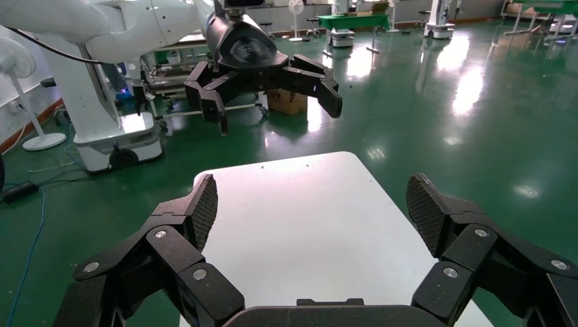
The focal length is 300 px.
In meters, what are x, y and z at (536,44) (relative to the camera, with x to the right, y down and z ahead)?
(4.055, -2.019, 4.856)

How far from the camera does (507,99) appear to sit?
3.037 m

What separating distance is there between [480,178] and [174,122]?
2.607m

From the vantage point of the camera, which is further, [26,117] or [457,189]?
[26,117]

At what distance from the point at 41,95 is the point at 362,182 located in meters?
3.704

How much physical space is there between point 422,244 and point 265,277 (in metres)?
0.381

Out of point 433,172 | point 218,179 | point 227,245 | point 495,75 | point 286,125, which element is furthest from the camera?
point 495,75

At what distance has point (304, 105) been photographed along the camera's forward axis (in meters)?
2.988

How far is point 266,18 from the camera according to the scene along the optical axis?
5.732 meters

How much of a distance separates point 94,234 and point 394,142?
85.51 inches

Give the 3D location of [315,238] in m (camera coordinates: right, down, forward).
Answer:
(0.061, 0.180, 0.744)

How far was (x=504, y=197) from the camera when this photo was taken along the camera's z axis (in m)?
1.813

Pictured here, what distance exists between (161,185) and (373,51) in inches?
160.60

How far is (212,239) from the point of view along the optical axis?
29.50 inches

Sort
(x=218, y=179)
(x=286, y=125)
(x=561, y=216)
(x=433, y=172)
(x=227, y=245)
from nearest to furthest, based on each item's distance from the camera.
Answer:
(x=227, y=245) < (x=218, y=179) < (x=561, y=216) < (x=433, y=172) < (x=286, y=125)

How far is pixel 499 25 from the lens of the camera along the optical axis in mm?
6245

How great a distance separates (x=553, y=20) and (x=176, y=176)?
7.012 metres

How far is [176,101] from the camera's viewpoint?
3.339m

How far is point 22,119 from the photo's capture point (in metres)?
2.826

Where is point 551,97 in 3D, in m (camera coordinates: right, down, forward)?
(2.686, -0.712, 3.031)

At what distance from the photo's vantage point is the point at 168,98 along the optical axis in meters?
3.177

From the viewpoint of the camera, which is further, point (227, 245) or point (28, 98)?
point (28, 98)
